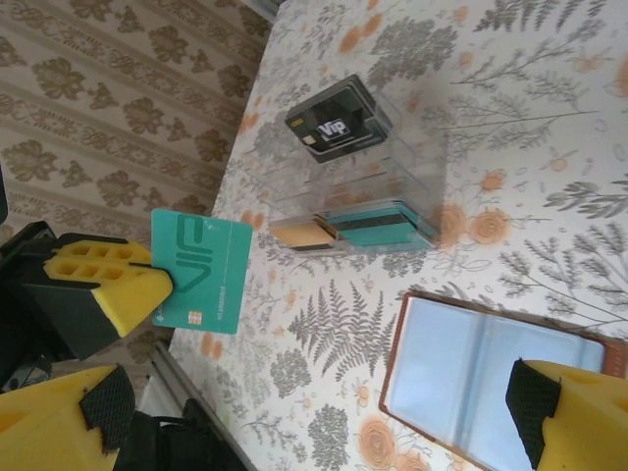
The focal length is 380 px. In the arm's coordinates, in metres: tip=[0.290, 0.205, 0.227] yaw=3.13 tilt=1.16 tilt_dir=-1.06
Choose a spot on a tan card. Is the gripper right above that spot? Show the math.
Tan card: at (303, 235)
Spot straight below the gripper: (599, 405)
Gap right in the image ≈ -0.213 m
Gap up in the image ≈ 0.180 m
Image right, in the arm's axes = (cos(yaw), sin(yaw)) = (cos(3.13), sin(3.13)) = (-1.000, 0.012)
Image up, in the arm's axes = (-sin(yaw), cos(yaw)) = (-0.012, -1.000)
Move = gap right * image right + gap up * image up = -0.213 * (-1.000, 0.012) + 0.180 * (-0.012, -1.000) = (0.211, -0.183) m
Target = tip + move = (0.290, 0.205) + (0.211, -0.183) = (0.501, 0.022) m
Distance to move = sqrt(0.211^2 + (-0.183)^2) = 0.279 m
Lined up (within 0.02 m)? 0.279 >= 0.02, so no
